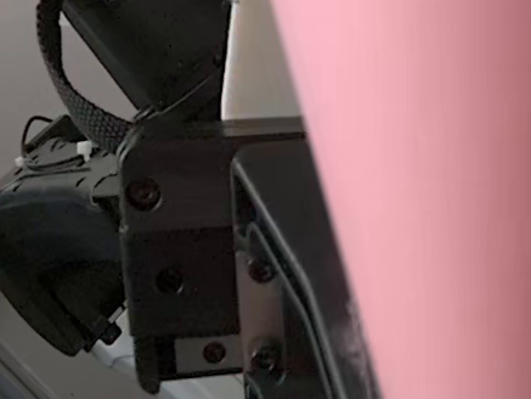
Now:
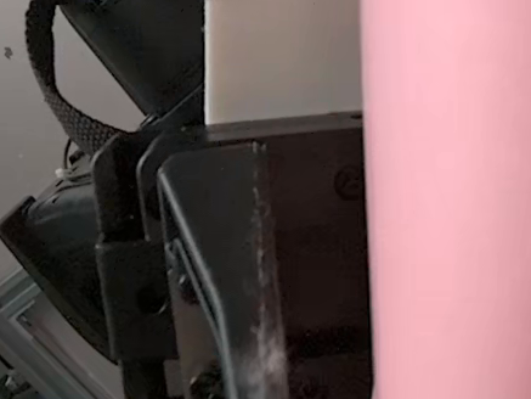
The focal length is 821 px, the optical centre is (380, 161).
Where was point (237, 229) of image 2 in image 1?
moved
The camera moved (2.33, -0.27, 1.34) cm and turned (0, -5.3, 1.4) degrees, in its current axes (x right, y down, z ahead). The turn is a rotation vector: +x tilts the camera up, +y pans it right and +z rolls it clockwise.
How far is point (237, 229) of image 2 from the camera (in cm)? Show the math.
In image 1: it moved, so can't triangulate
Depth ~ 15.2 cm
